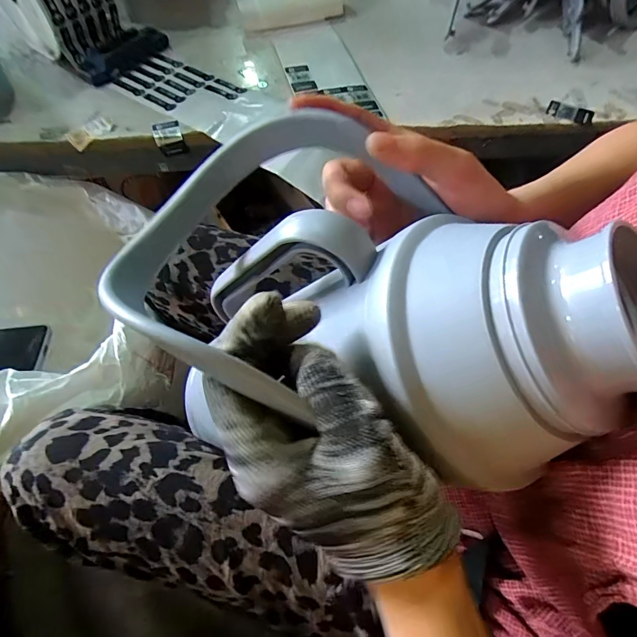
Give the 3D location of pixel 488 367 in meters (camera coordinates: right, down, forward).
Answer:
(0.074, 0.021, 0.175)

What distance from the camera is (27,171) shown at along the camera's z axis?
517 mm

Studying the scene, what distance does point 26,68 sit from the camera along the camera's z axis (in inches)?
22.82

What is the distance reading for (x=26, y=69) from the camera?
0.577 metres

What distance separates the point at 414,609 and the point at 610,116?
60.1 cm

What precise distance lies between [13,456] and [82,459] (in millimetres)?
66

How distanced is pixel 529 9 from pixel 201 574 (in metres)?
0.828

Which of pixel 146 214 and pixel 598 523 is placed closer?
pixel 598 523

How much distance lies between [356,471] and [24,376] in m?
0.423

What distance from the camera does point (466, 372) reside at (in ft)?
0.581

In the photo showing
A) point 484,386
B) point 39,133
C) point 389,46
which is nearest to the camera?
point 484,386

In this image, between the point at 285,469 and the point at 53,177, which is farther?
the point at 53,177

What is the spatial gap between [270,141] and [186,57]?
43.9 cm

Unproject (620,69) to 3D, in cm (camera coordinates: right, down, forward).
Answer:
(41.0, -33.8, 54.6)

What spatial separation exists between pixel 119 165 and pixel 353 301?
462 mm

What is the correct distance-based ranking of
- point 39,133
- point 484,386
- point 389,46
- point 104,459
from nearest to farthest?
point 484,386, point 104,459, point 39,133, point 389,46

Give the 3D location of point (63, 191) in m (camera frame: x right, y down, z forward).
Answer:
(-0.336, -0.167, 0.529)

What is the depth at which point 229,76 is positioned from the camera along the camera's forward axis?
0.562 metres

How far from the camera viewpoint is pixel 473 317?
175mm

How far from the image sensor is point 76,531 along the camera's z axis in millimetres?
330

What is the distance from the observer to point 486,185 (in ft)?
0.805

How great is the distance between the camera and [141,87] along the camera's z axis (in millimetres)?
545

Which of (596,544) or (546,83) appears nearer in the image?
(596,544)
